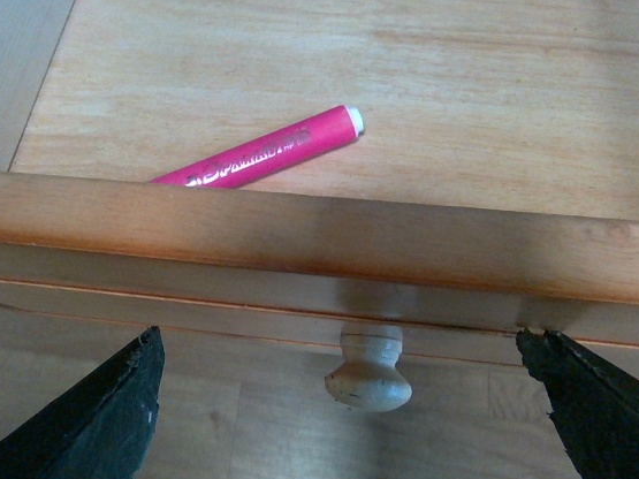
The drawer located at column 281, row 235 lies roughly 3 centimetres from the fingertips.
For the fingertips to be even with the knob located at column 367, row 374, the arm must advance 1 centimetre.
